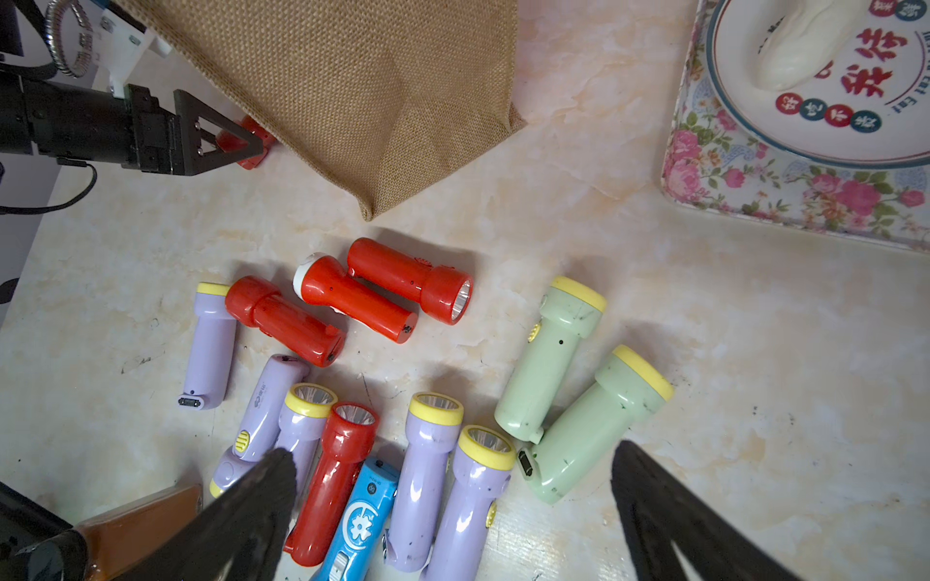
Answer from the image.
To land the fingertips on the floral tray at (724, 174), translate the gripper 229 mm to the right, 39 mm up and 223 mm forward.
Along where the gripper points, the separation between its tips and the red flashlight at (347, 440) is 124 mm.
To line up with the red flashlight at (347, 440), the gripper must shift left.
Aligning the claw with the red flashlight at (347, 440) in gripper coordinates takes 91 mm to the left and 147 mm down.
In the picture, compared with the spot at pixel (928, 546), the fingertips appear higher.
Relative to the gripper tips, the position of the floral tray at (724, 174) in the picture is higher.
